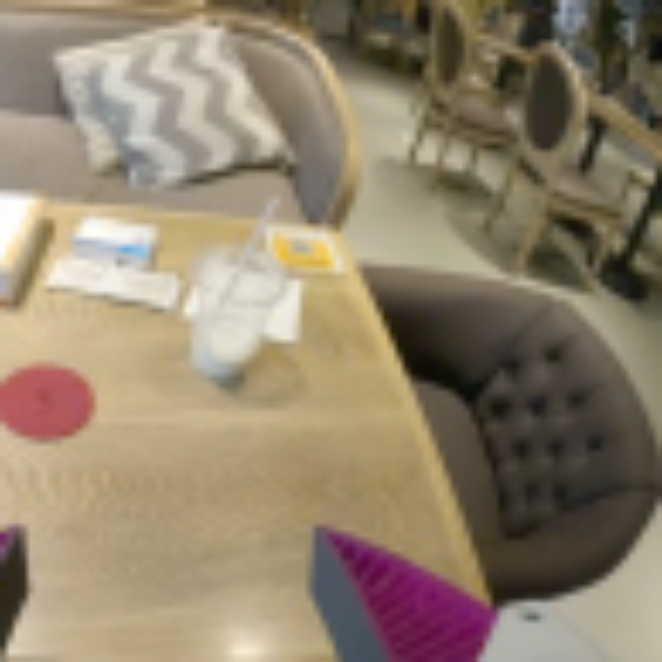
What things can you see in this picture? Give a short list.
Table, sofa, patterned pillow, tufted armchair, plastic cup with straw, red disc, papers, chairs
Find the distance between pixel (590, 399) and the camera. (in mm) Roughly is fine.
About 862 mm
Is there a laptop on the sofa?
No, there isn't.
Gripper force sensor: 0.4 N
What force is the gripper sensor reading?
0.4 N
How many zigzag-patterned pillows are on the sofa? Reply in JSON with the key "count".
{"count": 1}
Is pixel (535, 631) nearer to the camera than pixel (481, 201), or the other way round?
Pixel (535, 631)
